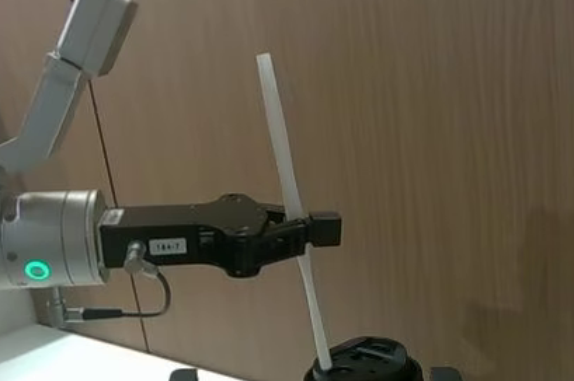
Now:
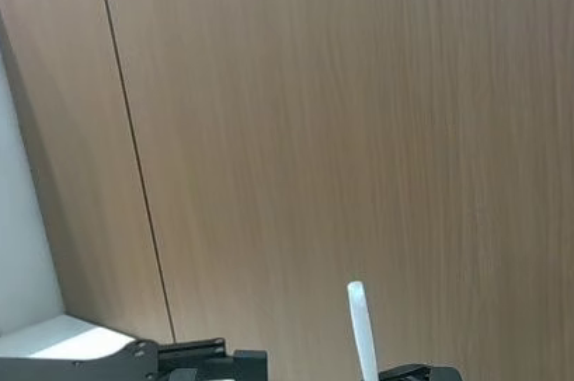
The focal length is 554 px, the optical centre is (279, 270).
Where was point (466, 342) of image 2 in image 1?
[415, 321]
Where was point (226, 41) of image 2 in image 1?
[190, 53]
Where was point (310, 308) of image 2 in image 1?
[274, 300]
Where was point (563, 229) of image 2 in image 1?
[492, 211]
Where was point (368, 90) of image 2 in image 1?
[320, 94]
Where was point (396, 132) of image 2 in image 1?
[346, 131]
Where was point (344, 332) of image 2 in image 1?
[306, 320]
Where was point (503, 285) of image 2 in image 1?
[444, 265]
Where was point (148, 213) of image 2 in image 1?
hidden
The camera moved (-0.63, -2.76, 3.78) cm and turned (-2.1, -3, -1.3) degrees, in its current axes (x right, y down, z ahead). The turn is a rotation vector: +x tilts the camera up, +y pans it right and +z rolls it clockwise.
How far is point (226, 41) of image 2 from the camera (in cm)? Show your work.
Match in image 1: (190, 53)
Lens distortion: small
Without the rotation = (190, 53) rotated by (2.1, 3, 1.3) degrees = (224, 29)
Shift in y = 29 - 41 = -12 px
Pixels from centre = 29 - 270 = -241 px
Depth = (focal length * move down - pixels from centre * move ahead) / shift = (554 * (-2.76) - (-241) * 3.78) / (-12) = (-1529.04 - (-910.98)) / (-12) = -618.06 / (-12) = 51.5 cm
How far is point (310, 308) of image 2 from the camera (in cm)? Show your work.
Match in image 1: (274, 300)
Lens distortion: small
Without the rotation = (274, 300) rotated by (2.1, 3, 1.3) degrees = (303, 280)
Shift in y = 280 - 308 = -28 px
Pixels from centre = 280 - 270 = 10 px
Depth = (focal length * move down - pixels from centre * move ahead) / shift = (554 * (-2.76) - 10 * 3.78) / (-28) = (-1529.04 - 37.8) / (-28) = -1566.84 / (-28) = 56.0 cm
